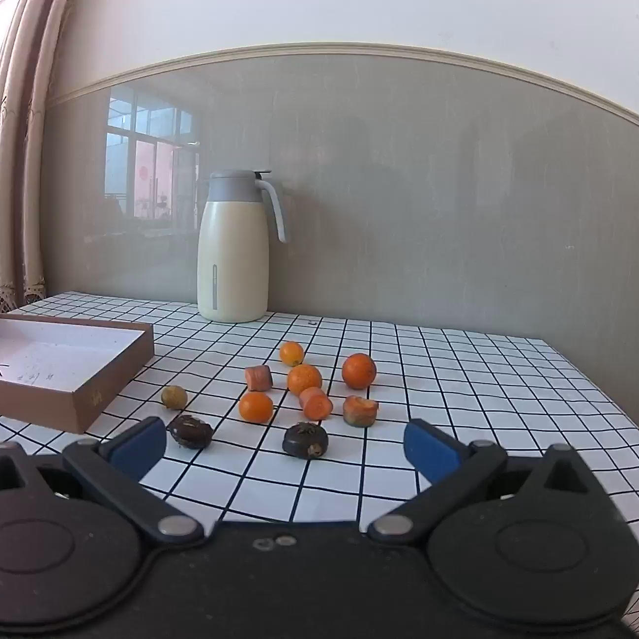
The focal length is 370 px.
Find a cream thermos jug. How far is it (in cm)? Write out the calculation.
Position in the image: (234, 229)
Opposite edges: (235, 322), (248, 170)
Span in pixels = sqrt((248 - 235)^2 + (322 - 170)^2) = 153 px
Physical span: about 27.1 cm
Distance from the camera = focal length * physical span / span in pixels = 370 * 27.1 / 153 = 65.5 cm
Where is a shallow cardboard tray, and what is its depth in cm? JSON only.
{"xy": [48, 371], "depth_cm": 41.6}
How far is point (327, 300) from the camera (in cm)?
72.4
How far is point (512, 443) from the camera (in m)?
0.318
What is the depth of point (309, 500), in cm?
25.9
